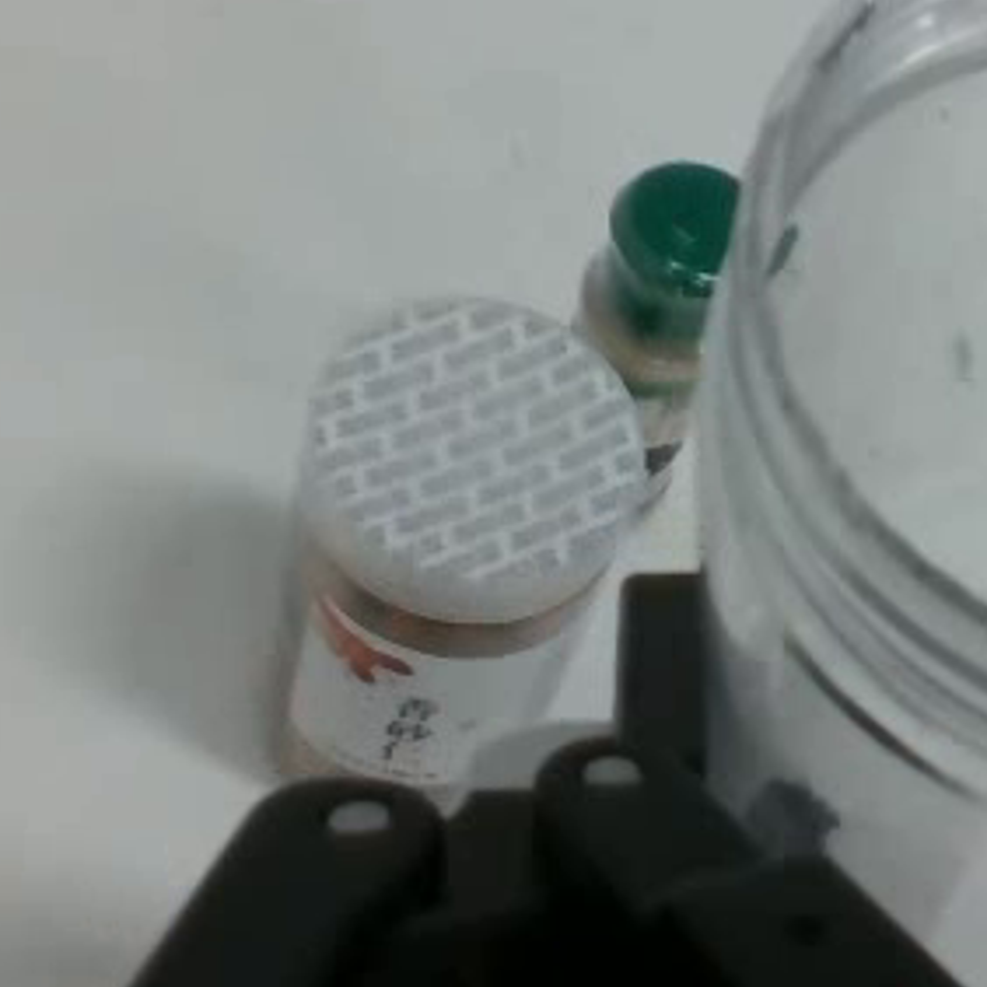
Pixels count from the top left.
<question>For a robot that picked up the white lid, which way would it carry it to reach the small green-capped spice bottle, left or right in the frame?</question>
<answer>right</answer>
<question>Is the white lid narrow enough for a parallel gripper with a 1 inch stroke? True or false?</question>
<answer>false</answer>
